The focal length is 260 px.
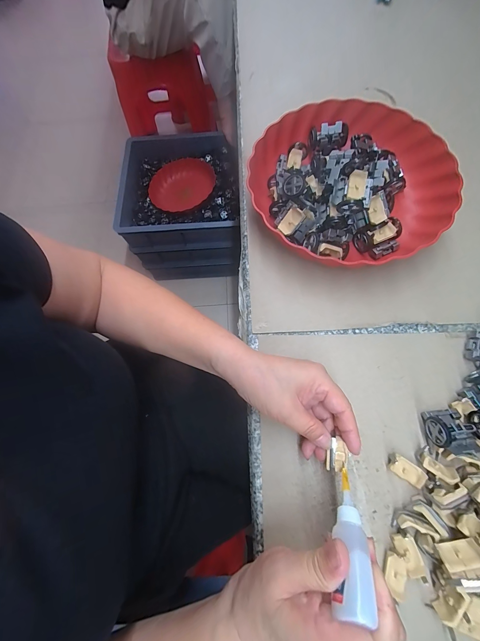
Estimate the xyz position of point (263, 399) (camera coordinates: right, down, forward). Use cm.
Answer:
(2.1, 6.9, 23.1)

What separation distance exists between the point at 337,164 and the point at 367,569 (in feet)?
1.269

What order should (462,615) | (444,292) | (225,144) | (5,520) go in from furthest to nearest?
(225,144) → (444,292) → (462,615) → (5,520)

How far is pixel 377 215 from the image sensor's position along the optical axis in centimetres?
31.6

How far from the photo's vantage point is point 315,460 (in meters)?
0.264

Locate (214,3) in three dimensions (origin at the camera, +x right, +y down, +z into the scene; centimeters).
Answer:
(-6.3, -79.3, 65.3)

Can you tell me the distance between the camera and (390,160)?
0.335 metres

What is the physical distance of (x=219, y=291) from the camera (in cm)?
123.0

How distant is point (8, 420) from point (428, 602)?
1.167 feet

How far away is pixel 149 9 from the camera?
827 millimetres

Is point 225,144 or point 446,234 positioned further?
point 225,144

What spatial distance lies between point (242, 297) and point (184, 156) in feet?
3.364

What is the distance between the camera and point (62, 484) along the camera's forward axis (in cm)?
16.8

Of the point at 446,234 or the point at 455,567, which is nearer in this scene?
the point at 455,567

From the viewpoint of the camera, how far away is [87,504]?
18.1 centimetres

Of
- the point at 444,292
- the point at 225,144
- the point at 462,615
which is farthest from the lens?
the point at 225,144

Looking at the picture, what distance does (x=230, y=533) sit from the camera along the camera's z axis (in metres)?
0.320

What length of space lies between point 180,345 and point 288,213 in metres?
0.202

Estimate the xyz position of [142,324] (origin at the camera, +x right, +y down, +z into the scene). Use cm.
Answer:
(-10.3, 0.4, 27.8)

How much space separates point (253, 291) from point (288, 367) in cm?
12.5

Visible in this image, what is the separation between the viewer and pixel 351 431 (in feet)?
0.754

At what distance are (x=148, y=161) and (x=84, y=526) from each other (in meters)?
1.233

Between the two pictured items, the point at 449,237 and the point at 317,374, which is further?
the point at 449,237
